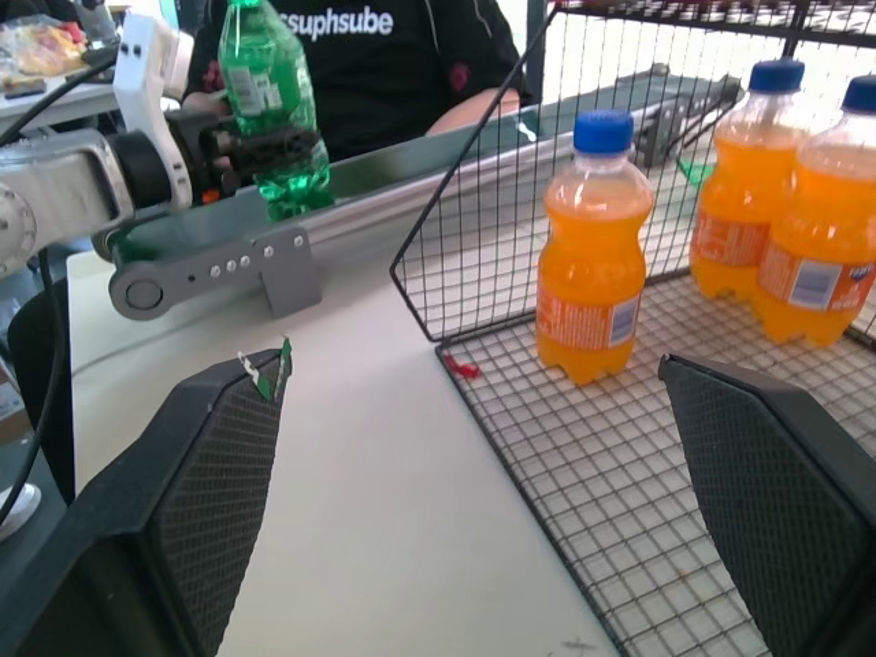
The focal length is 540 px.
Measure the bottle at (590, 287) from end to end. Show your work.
Physical size ≈ 16.0 cm
Endpoints: (581, 384), (607, 111)
Apparent size = sqrt((607 - 581)^2 + (384 - 111)^2) = 274 px
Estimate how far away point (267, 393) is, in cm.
9.0
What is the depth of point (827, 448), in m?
0.064
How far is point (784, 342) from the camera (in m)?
0.354
